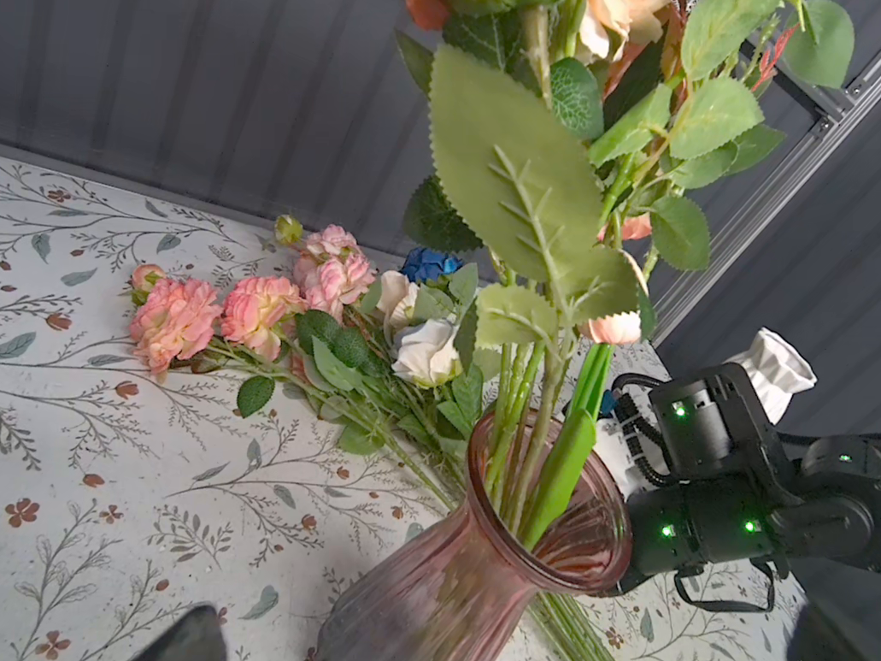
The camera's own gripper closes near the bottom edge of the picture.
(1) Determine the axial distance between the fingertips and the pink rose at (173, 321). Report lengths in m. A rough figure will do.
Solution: ~0.32 m.
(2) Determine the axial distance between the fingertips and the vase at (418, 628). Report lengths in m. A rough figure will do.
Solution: ~0.14 m.
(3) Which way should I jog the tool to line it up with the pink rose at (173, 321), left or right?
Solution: Left.
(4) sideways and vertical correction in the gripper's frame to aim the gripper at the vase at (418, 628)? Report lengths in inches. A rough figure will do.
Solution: 2 in left / 8 in down.
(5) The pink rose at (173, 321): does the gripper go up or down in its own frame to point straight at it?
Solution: Down.
